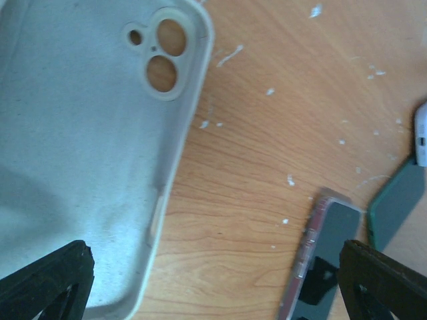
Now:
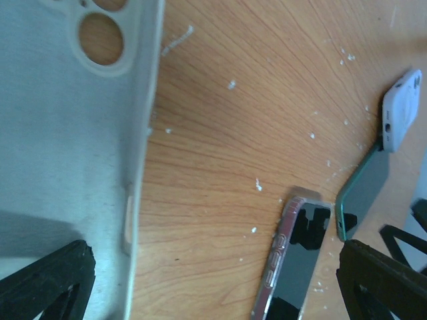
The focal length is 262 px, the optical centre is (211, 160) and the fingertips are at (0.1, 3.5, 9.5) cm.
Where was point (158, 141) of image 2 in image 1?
[211, 132]
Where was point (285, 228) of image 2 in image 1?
[314, 223]
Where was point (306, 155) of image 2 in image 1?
[335, 159]
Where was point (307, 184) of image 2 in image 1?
[336, 187]
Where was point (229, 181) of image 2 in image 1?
[265, 172]
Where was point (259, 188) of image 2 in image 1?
[291, 183]
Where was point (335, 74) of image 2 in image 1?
[364, 87]
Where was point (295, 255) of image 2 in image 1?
[323, 251]
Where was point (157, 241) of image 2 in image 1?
[205, 214]
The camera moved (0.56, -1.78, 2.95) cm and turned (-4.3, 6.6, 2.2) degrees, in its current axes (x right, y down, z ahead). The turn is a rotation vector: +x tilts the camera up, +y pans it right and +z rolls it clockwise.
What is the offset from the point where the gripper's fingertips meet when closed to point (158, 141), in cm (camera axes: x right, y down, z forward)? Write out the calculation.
Match in image 1: (211, 132)
Lens distortion: small
Without the rotation = (211, 132) rotated by (4.3, -6.6, -2.2) degrees = (179, 112)
Disparity in y = 112 - 141 = -29 px
Pixels from centre = 112 - 160 = -48 px
Depth = (focal length * move down - pixels from centre * move ahead) / disparity = (262 * (-1.78) - (-48) * 2.95) / (-29) = (-466.36 - (-141.6)) / (-29) = -324.76 / (-29) = 11.2 cm
Right of the camera = (x - centre x) * depth / focal length = (158 - 211) * 11.2 / 262 = -2.3 cm
Down from the camera = (y - centre y) * depth / focal length = (141 - 160) * 11.2 / 262 = -0.8 cm
From the fingertips = (right, down, depth) - fingertips = (-2.3, -0.8, 11.2) - (0.1, 3.5, 9.5) = (-2.4, -4.3, 1.7) cm
Between the fingers? no
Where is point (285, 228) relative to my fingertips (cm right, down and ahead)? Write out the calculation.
Match in image 1: (314, 223)
Lens distortion: small
Without the rotation = (314, 223) rotated by (4.3, -6.6, -2.2) degrees = (281, 197)
Disparity in y = 197 - 228 = -31 px
Pixels from centre = 197 - 160 = 37 px
Depth = (focal length * move down - pixels from centre * move ahead) / disparity = (262 * (-1.78) - 37 * 2.95) / (-31) = (-466.36 - 109.15) / (-31) = -575.51 / (-31) = 18.6 cm
Right of the camera = (x - centre x) * depth / focal length = (285 - 211) * 18.6 / 262 = 5.3 cm
Down from the camera = (y - centre y) * depth / focal length = (228 - 160) * 18.6 / 262 = 4.8 cm
From the fingertips = (right, down, depth) - fingertips = (5.3, 4.8, 18.6) - (0.1, 3.5, 9.5) = (5.2, 1.3, 9.1) cm
Between the fingers? no
